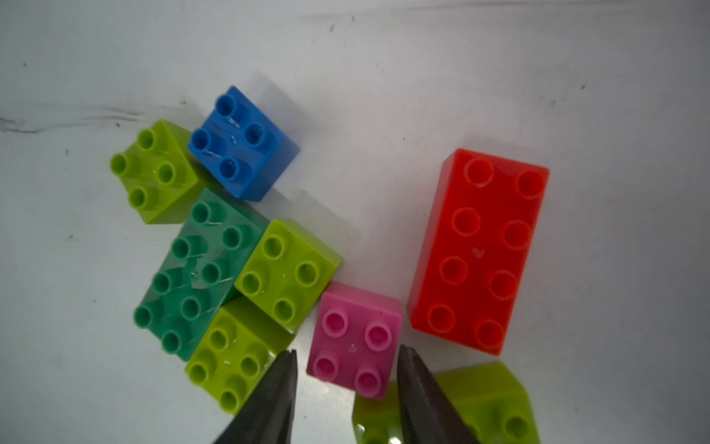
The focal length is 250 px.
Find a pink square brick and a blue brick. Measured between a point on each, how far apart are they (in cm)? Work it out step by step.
Pink square brick: at (358, 324), depth ≈ 9.2 cm
Blue brick: at (240, 145), depth ≈ 10.3 cm
Offset across the image ≈ 8.1 cm
Depth offset = 10.3 − 9.2 = 1.1 cm
Total distance = √(offset across the image² + depth offset²) = √(8.1² + 1.1²) = 8.2 cm
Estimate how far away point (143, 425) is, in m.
0.129
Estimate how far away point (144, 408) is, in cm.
12.9
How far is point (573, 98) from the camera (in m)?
0.102
